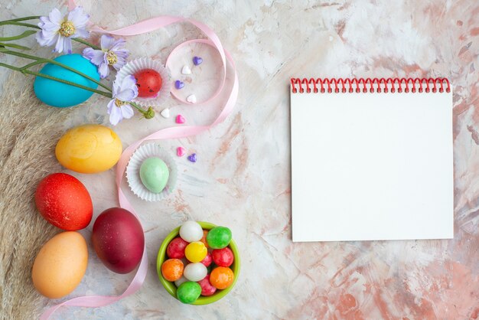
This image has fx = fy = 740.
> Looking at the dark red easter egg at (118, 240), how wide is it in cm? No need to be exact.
4 centimetres
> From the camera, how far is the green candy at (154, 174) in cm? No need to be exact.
65 centimetres
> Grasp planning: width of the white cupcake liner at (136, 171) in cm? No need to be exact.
5 centimetres
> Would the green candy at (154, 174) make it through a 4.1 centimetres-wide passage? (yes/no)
yes
